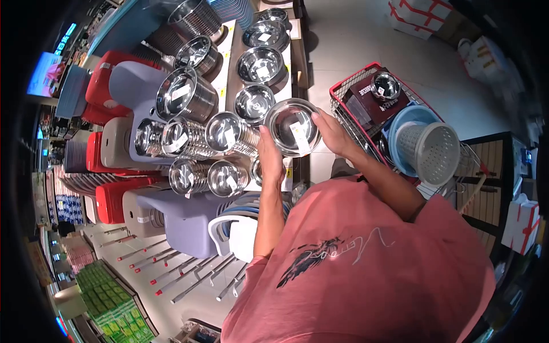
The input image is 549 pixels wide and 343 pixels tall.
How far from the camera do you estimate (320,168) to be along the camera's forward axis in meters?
1.436

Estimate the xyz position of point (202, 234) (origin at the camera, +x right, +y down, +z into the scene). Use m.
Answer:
(-0.404, 0.297, 0.785)

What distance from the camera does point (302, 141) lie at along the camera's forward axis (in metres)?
0.408

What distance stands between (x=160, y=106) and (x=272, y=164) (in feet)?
1.445

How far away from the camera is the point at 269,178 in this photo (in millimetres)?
366

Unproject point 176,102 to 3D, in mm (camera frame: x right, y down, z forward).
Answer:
(-405, -277, 538)

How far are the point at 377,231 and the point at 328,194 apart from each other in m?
0.192

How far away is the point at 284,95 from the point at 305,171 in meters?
0.812

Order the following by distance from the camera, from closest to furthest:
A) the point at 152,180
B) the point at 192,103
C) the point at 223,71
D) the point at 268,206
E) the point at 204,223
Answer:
the point at 268,206
the point at 192,103
the point at 223,71
the point at 204,223
the point at 152,180

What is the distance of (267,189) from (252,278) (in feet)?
0.646

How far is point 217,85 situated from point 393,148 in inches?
29.61

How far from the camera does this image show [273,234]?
1.286ft

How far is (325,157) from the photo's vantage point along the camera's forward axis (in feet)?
4.748

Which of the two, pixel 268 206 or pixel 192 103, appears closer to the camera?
pixel 268 206

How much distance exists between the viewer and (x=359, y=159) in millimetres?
347

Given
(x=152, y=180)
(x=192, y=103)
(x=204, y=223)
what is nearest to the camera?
(x=192, y=103)

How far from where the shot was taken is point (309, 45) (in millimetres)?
1371

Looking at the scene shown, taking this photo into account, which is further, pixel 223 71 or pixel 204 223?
pixel 204 223

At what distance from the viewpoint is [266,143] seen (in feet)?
1.177

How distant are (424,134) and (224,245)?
987 mm

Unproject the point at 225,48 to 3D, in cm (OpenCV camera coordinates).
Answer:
(-24.0, -53.4, 56.6)

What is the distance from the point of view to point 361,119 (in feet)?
2.588
